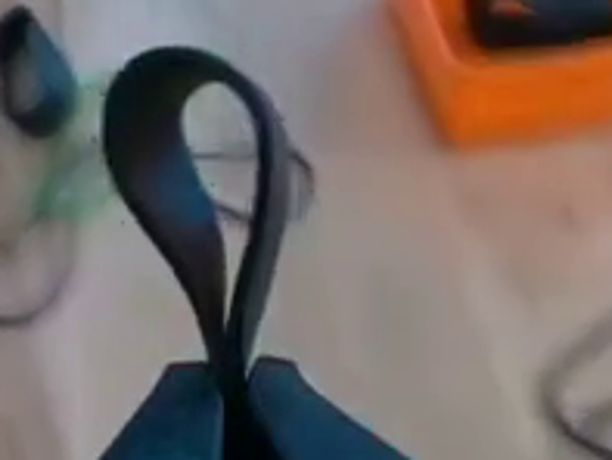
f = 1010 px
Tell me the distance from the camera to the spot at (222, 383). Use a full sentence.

The depth of the spot at (222, 383) is 97 millimetres.

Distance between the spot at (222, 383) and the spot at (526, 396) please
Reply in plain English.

Straight-line distance, the spot at (222, 383) to the spot at (526, 396): 243 millimetres.

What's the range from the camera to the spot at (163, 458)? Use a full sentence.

The range from the camera to the spot at (163, 458) is 78 millimetres.

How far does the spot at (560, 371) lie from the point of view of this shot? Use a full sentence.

Seen from the camera, the spot at (560, 371) lies at a depth of 330 millimetres.

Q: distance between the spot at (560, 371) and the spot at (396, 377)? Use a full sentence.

As the crow flies, the spot at (560, 371) to the spot at (396, 377) is 51 millimetres.

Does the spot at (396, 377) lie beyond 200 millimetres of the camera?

yes

